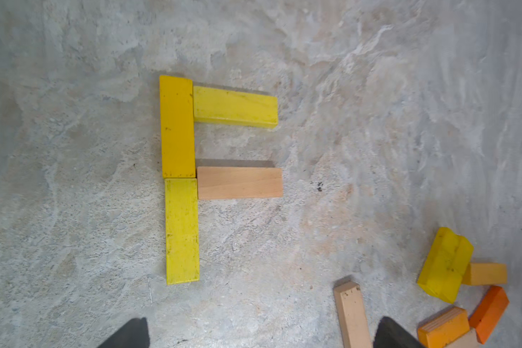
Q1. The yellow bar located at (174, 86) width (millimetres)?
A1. approximately 28 millimetres

